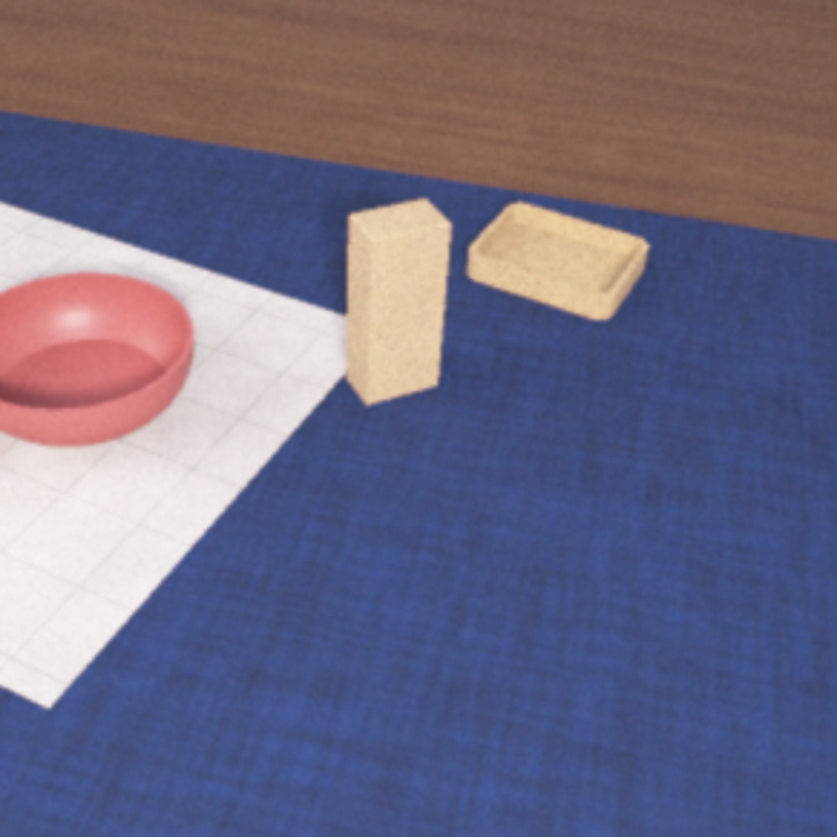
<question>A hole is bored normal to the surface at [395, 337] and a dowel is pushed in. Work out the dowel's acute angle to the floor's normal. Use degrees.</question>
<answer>90</answer>
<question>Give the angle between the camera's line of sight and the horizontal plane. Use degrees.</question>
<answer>40</answer>
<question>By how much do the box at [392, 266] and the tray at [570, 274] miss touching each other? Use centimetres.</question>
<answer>9</answer>
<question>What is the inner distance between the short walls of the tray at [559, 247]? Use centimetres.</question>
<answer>9</answer>
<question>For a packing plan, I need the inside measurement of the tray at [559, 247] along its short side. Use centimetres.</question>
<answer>7</answer>
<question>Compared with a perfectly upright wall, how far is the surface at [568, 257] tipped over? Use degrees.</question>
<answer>90</answer>
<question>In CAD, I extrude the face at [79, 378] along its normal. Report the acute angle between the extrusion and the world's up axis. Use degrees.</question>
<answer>0</answer>
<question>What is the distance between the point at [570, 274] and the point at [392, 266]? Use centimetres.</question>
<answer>19</answer>
